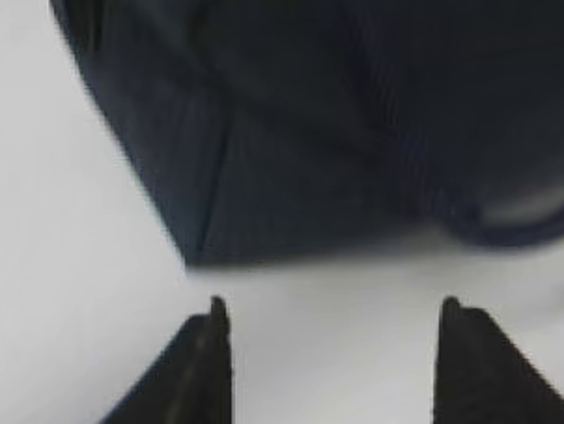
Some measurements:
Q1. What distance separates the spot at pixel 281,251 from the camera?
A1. Approx. 35.1 cm.

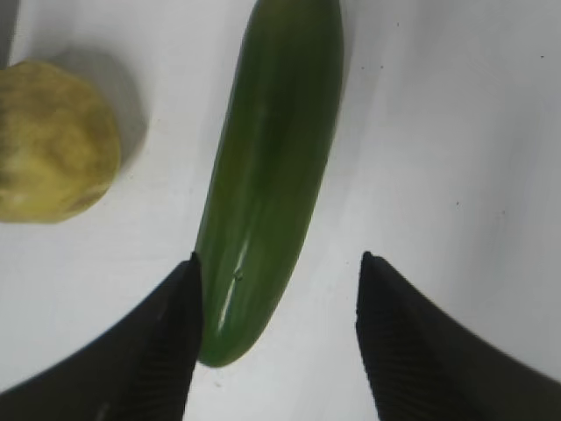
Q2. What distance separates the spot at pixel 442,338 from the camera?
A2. Approx. 7.9 cm.

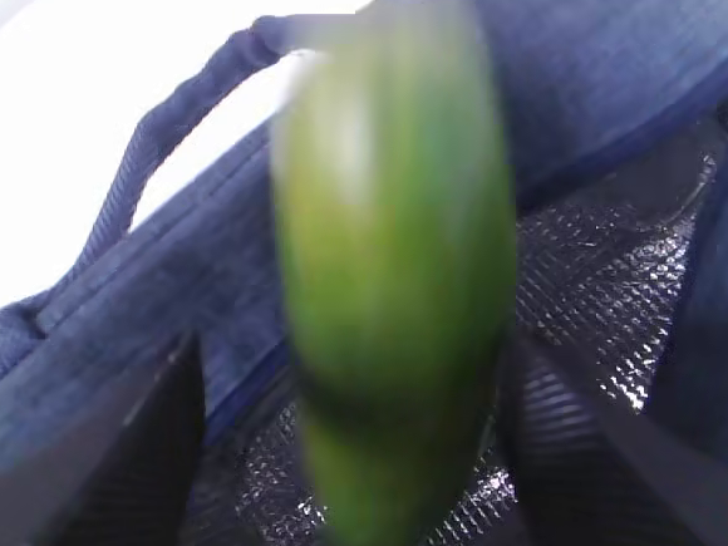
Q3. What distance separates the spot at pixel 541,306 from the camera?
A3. Approx. 28.7 cm.

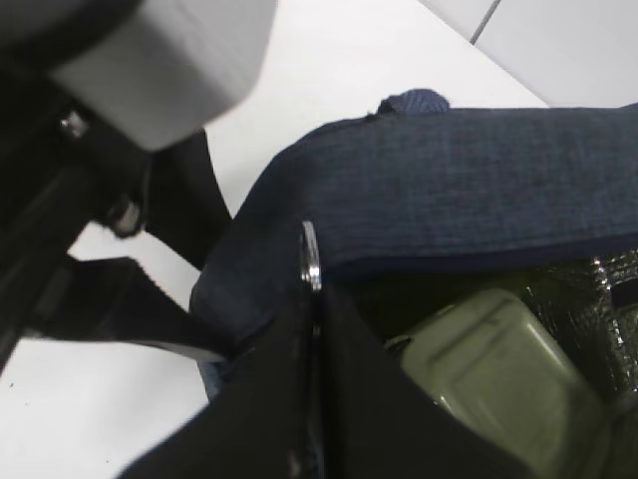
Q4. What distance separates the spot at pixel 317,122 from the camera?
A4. Approx. 41.5 cm.

